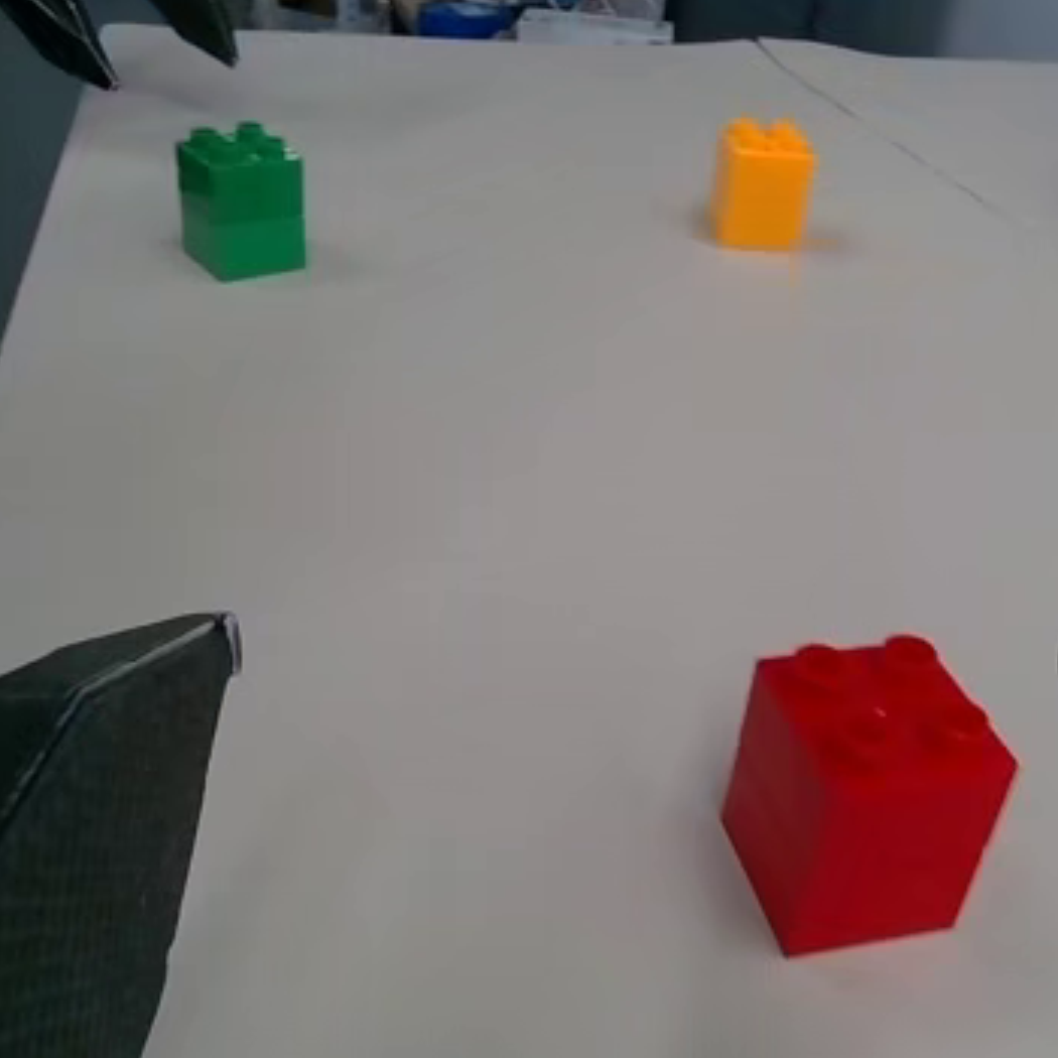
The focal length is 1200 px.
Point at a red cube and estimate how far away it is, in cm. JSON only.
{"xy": [866, 790], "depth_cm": 17.0}
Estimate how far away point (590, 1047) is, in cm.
17.0
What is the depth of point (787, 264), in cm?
44.5
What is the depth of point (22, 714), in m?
0.07
